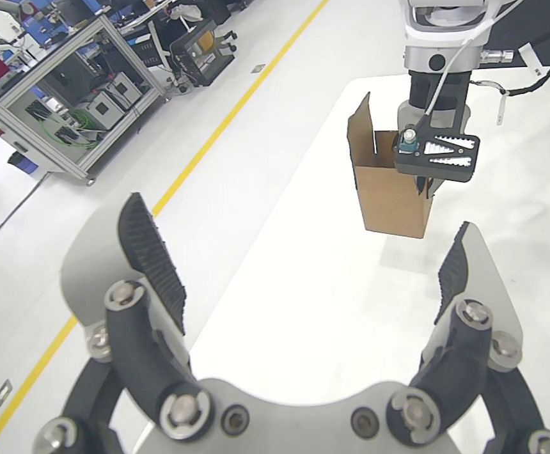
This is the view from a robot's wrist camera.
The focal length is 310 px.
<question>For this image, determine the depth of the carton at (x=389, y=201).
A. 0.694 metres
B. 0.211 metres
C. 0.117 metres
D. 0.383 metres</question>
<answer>D.</answer>
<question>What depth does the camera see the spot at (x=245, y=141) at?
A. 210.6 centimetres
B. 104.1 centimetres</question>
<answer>A.</answer>
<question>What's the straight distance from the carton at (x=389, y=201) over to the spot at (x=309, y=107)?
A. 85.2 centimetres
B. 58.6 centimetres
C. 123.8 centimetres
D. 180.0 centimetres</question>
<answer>D.</answer>
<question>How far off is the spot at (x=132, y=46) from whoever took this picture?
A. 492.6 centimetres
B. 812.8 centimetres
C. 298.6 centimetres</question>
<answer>C.</answer>
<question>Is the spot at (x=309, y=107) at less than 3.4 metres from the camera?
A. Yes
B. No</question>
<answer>A.</answer>
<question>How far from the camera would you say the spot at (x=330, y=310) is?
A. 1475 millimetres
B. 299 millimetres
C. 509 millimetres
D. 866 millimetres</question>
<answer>C.</answer>
